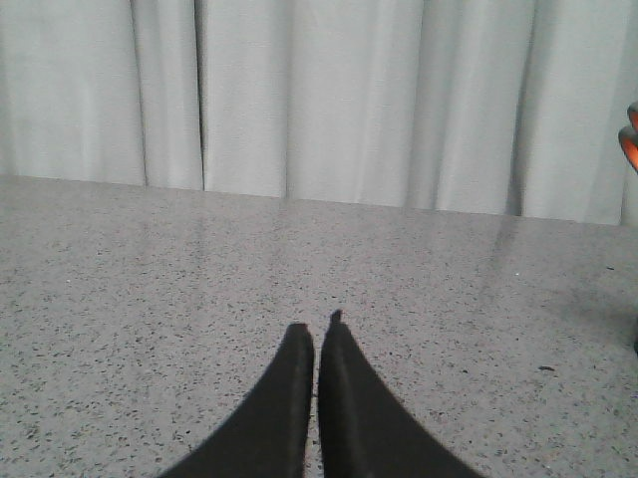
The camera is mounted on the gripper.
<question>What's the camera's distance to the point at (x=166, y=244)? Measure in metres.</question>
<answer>0.456 metres.</answer>
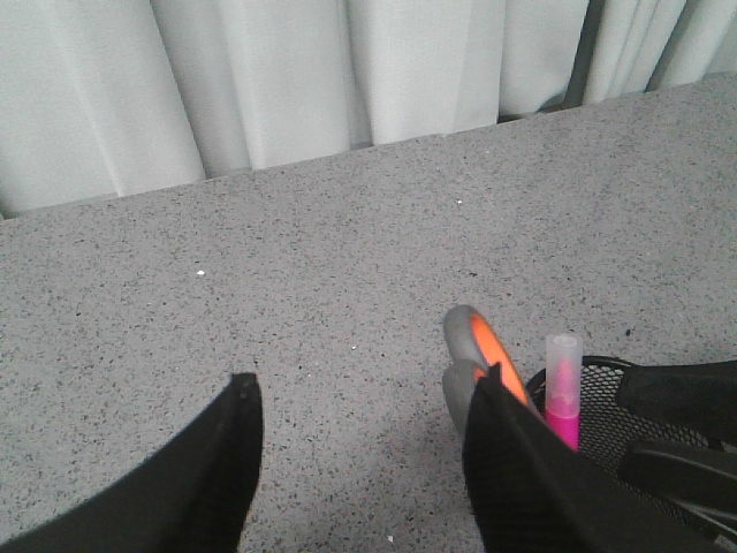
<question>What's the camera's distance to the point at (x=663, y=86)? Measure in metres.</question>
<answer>0.624 metres.</answer>
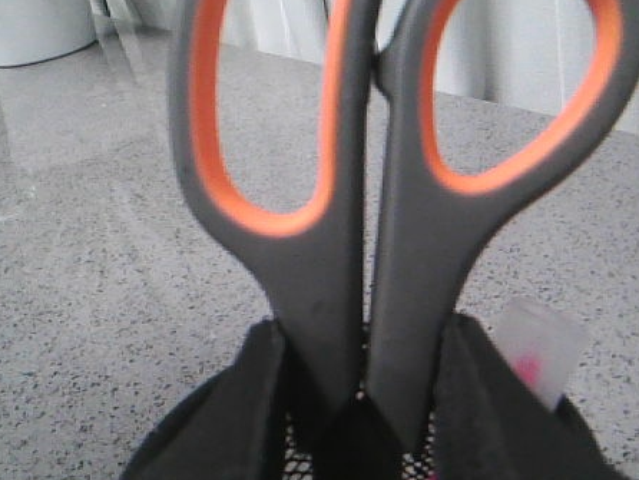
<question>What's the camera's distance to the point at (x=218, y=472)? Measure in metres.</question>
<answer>0.076 metres.</answer>
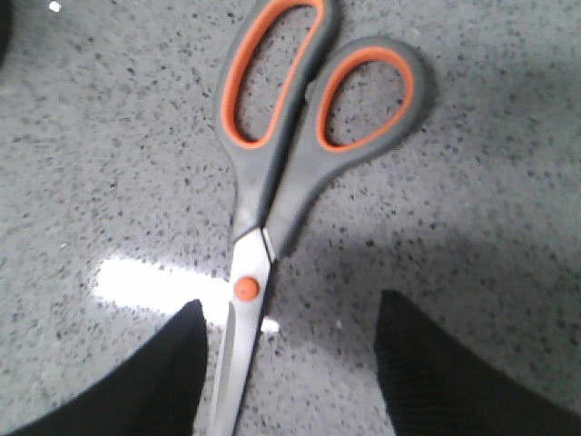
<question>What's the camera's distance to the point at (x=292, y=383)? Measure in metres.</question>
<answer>0.179 metres.</answer>
